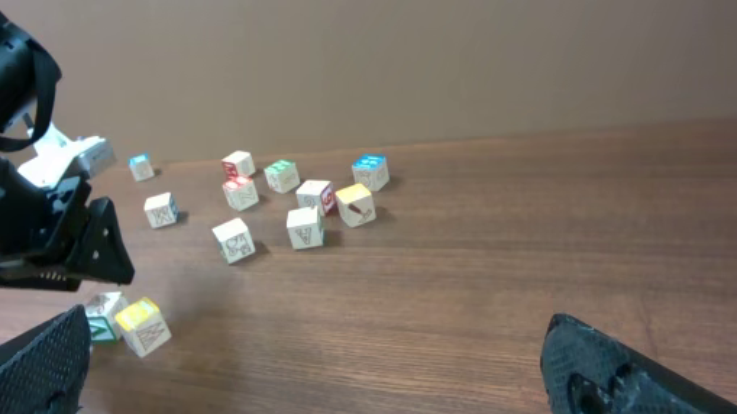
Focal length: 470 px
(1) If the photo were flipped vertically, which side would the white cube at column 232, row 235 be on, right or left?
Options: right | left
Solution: left
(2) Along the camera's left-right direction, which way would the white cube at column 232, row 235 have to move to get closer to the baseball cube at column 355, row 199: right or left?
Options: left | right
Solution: right
